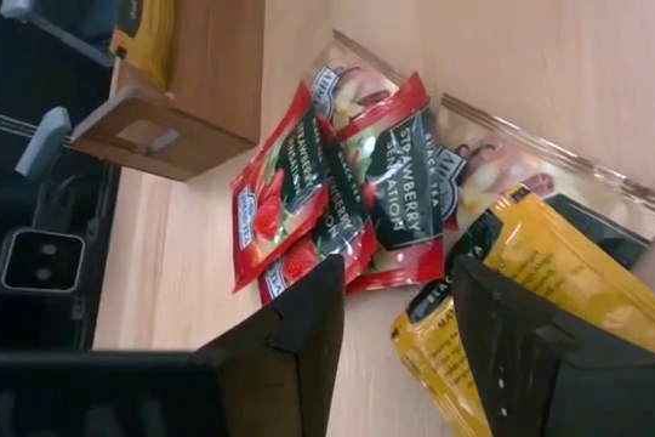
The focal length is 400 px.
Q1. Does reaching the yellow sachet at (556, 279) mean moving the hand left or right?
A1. right

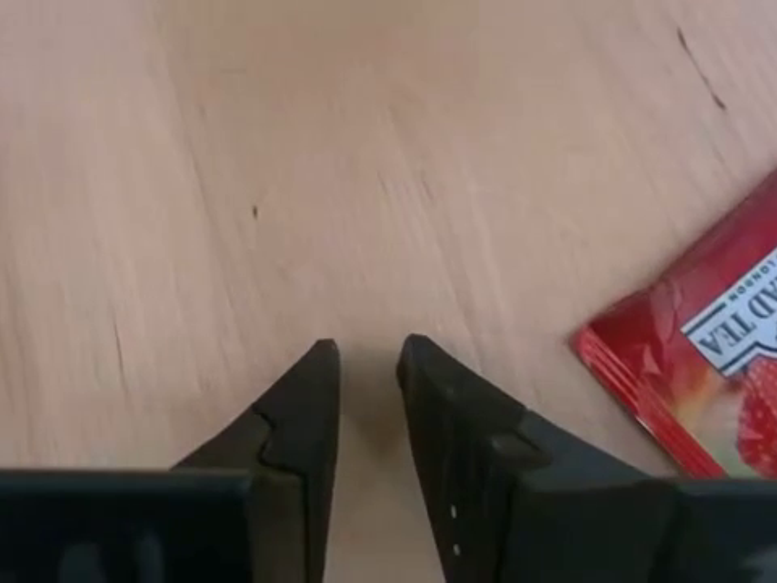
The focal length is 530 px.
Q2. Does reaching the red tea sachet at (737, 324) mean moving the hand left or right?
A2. right

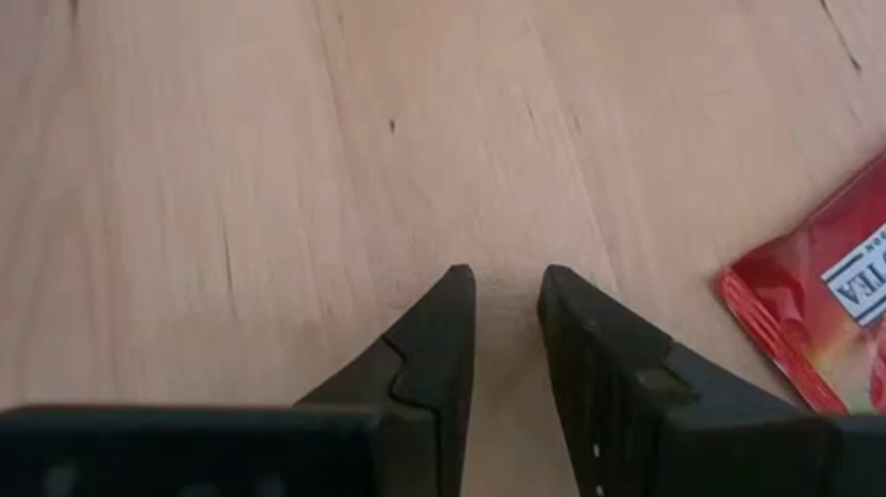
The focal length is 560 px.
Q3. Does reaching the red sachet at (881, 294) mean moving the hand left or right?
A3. right

